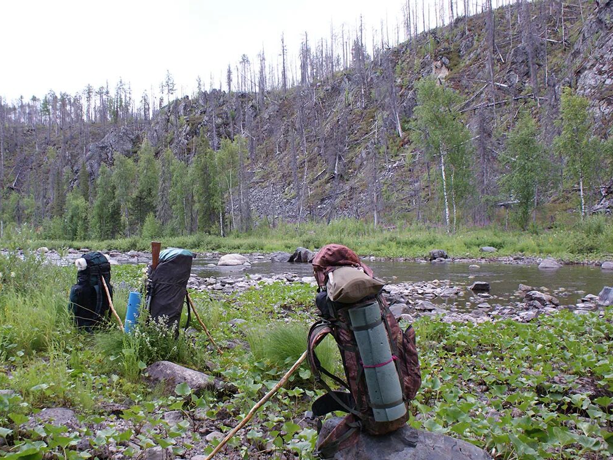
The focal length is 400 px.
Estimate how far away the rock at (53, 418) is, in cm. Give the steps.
Edges: (34, 417), (78, 421)
True span: about 35.4 cm
Apparent span = sqrt((78 - 34)^2 + (421 - 417)^2) = 44 px
Depth = focal length * true span / apparent span = 400 * 35.4 / 44 = 321.8 cm
